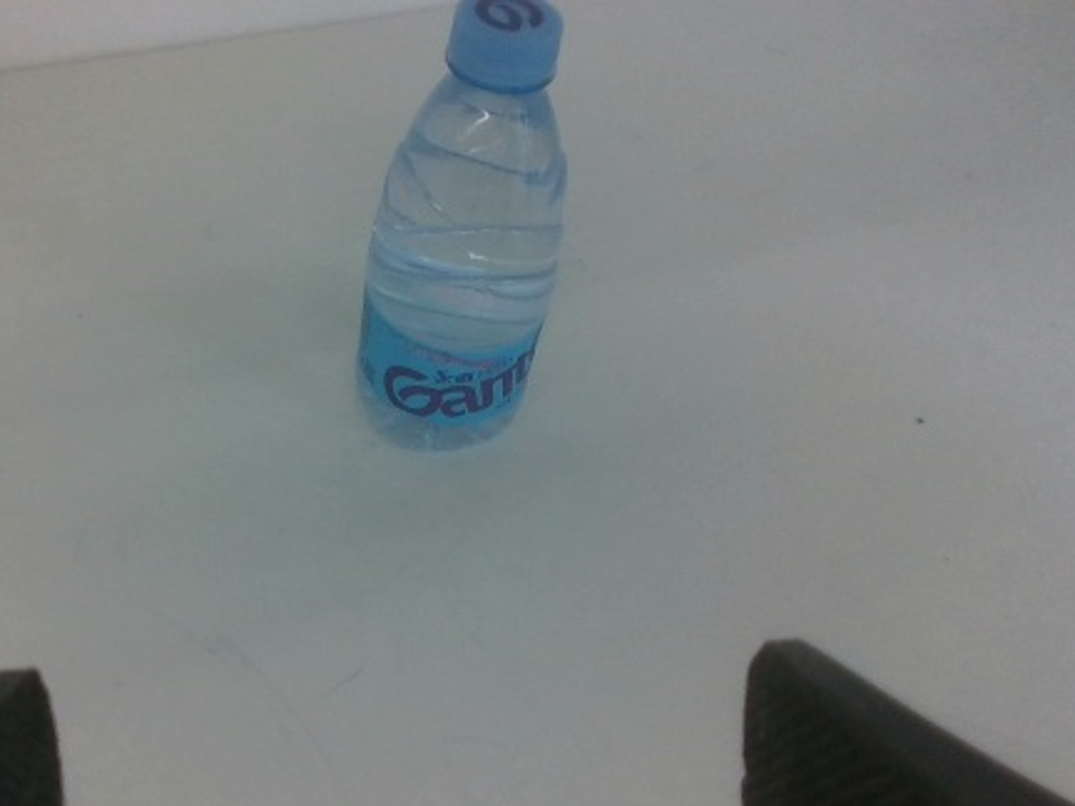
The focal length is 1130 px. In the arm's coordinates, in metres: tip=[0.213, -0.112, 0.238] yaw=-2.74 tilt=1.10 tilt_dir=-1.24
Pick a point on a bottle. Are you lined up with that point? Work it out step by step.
Bottle: pixel (464, 237)
Spot straight below the gripper: below the image
Offset right in the image ≈ 0.038 m
Offset up in the image ≈ 0.224 m
Image right, in the arm's axes = (cos(yaw), sin(yaw)) = (cos(-2.74), sin(-2.74)) = (-0.920, -0.391)
Image up, in the arm's axes = (-sin(yaw), cos(yaw)) = (0.391, -0.920)
Move = offset right × image right + offset up × image up = 0.038 × (-0.920, -0.391) + 0.224 × (0.391, -0.920) = (0.053, -0.221) m
Target = tip + move = (0.213, -0.112) + (0.053, -0.221) = (0.266, -0.333) m
Distance to move = √(0.053² + (-0.221)²) = 0.227 m
Lined up (within 0.02 m)? 0.227 ≥ 0.02, so no
